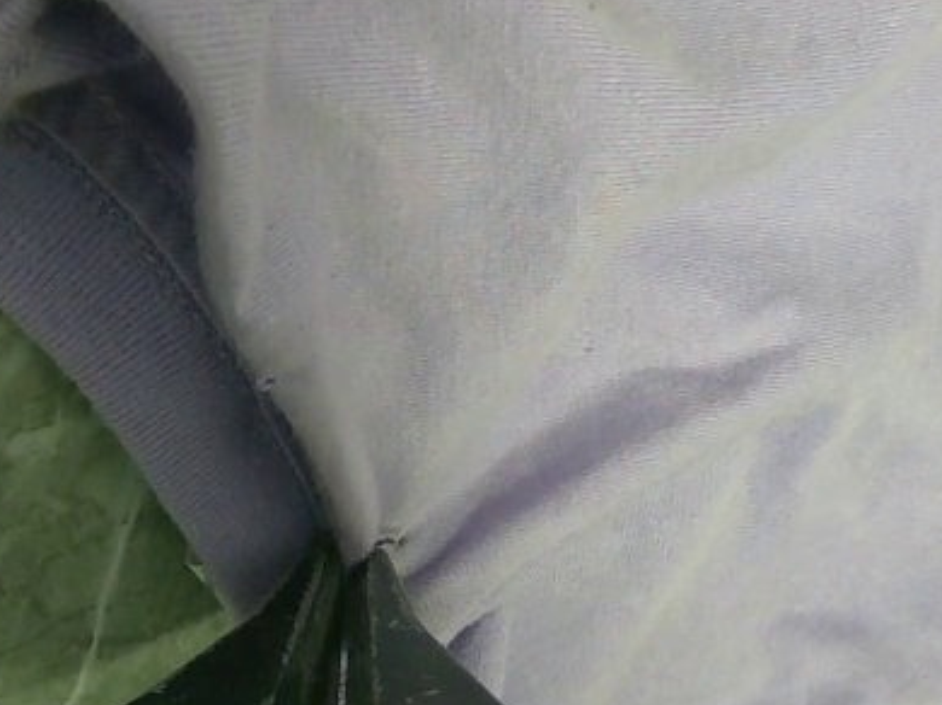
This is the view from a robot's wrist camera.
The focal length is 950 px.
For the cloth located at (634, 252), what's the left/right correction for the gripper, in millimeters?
Right: 45 millimeters
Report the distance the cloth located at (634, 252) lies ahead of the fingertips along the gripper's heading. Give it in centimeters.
Approximately 4 centimeters
